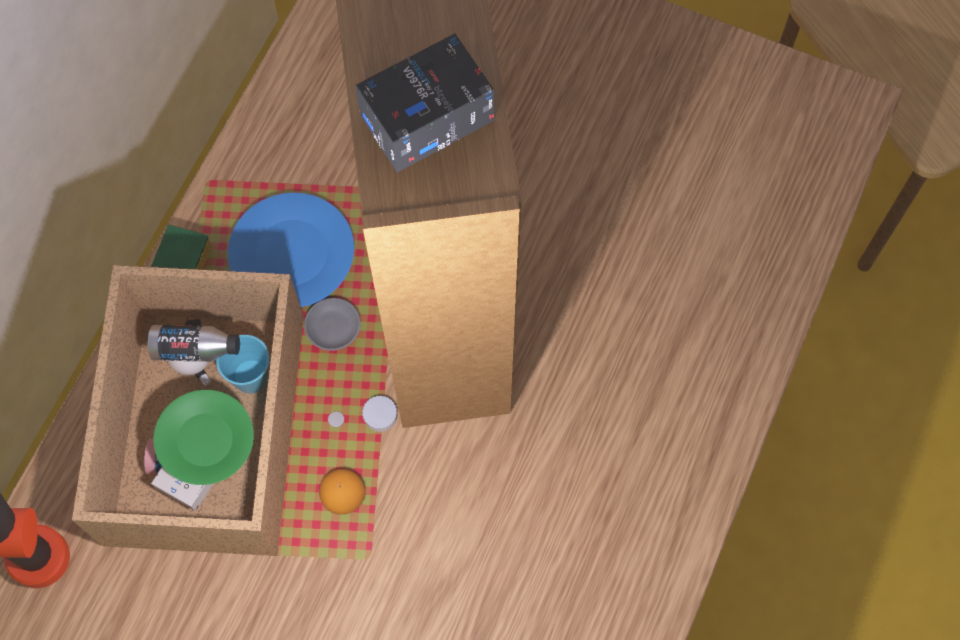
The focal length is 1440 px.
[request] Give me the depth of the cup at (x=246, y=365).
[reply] From the lens, the cup at (x=246, y=365) is about 2.23m away.
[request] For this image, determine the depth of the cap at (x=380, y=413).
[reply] The distance between the camera and the cap at (x=380, y=413) comes out to 2.19m.
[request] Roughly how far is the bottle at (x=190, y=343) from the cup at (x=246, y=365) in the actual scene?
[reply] Between the bottle at (x=190, y=343) and the cup at (x=246, y=365), the distance is 0.14m.
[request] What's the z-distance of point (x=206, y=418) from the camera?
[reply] From the lens, point (x=206, y=418) is about 2.11m away.
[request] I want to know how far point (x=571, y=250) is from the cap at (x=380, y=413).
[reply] The distance of point (x=571, y=250) from the cap at (x=380, y=413) is about 0.41m.
